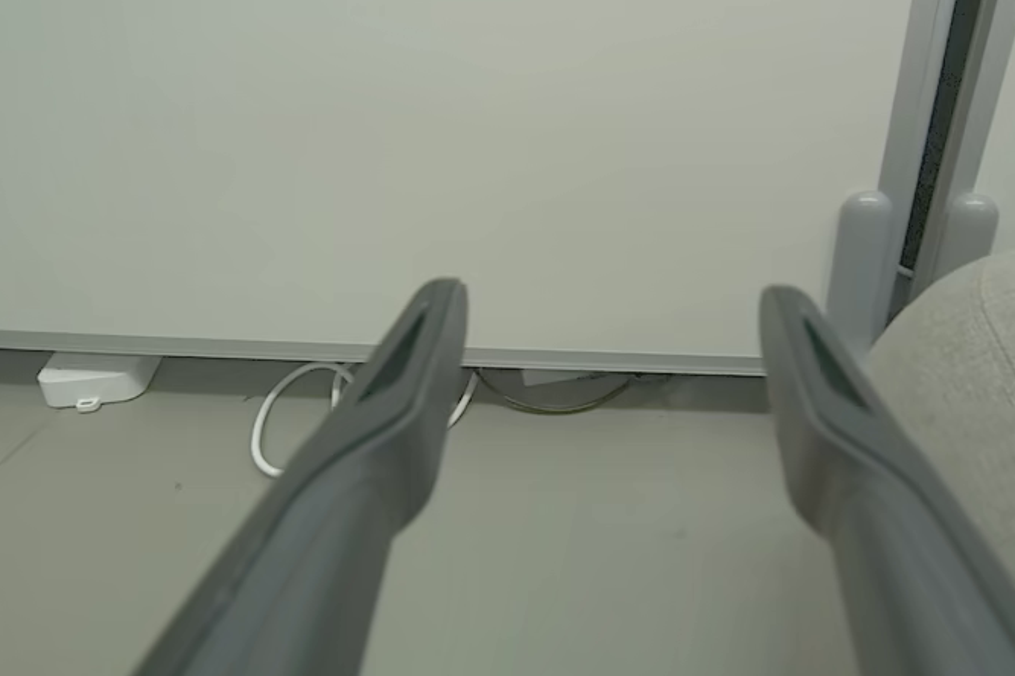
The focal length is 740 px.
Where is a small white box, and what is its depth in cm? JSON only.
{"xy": [95, 381], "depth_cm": 71.1}
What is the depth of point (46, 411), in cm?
70.8
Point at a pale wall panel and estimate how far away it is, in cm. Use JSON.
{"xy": [337, 31], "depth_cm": 53.6}
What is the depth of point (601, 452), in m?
0.673
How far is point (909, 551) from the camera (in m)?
0.066
